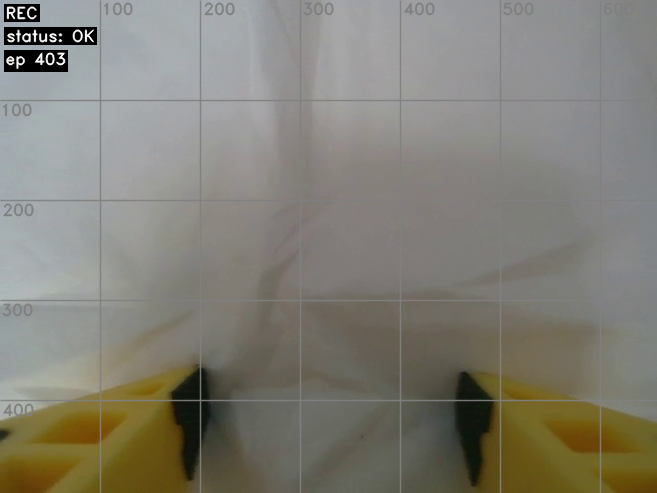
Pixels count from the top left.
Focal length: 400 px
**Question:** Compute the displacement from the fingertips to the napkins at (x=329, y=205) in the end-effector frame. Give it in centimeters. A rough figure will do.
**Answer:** 0 cm left / 4 cm up / 1 cm forward.

